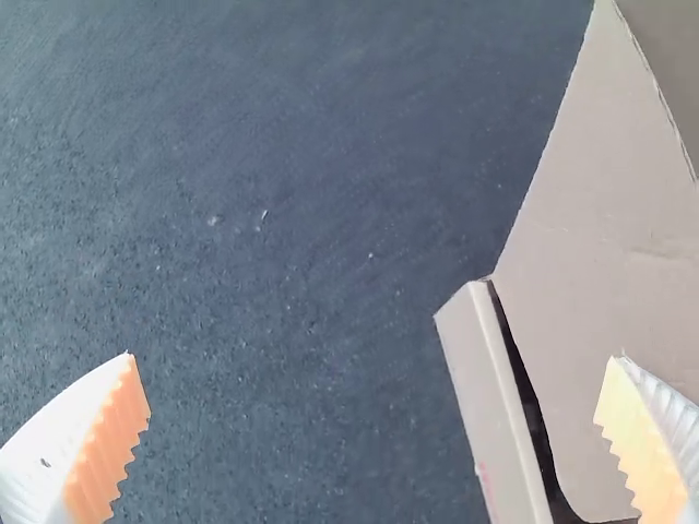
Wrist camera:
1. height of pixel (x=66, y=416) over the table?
approximately 17.6 centimetres
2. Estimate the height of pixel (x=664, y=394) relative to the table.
approximately 17.5 centimetres
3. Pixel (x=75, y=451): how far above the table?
approximately 18.5 centimetres
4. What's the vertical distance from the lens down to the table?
approximately 28.2 centimetres
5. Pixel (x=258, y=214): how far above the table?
approximately 0.0 centimetres
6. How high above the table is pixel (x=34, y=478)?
approximately 19.2 centimetres
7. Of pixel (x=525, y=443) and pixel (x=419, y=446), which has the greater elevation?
pixel (x=525, y=443)
